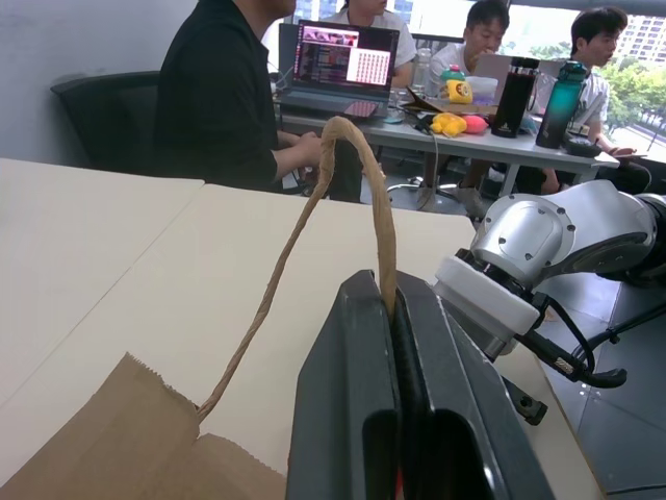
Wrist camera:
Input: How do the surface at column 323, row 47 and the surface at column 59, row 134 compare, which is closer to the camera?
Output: The surface at column 59, row 134 is closest.
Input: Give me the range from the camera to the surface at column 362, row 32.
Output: 4.1 ft, roughly.
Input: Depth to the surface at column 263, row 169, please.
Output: The depth is 3.0 ft.
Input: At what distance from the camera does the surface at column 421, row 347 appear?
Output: Approximately 0.2 ft.
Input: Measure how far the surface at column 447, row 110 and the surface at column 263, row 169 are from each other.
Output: 2.1 ft
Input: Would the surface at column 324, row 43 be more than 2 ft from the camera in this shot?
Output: yep
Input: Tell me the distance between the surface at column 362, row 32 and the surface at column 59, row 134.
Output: Roughly 2.9 ft in a straight line.
